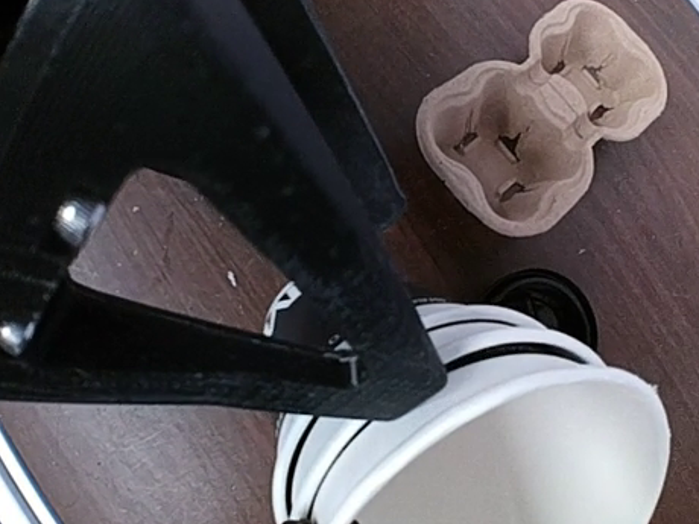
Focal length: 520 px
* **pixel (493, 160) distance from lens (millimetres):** 335
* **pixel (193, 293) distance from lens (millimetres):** 297
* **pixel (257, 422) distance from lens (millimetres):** 287
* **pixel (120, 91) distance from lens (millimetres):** 38
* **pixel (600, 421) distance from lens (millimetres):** 110
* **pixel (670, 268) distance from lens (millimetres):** 340
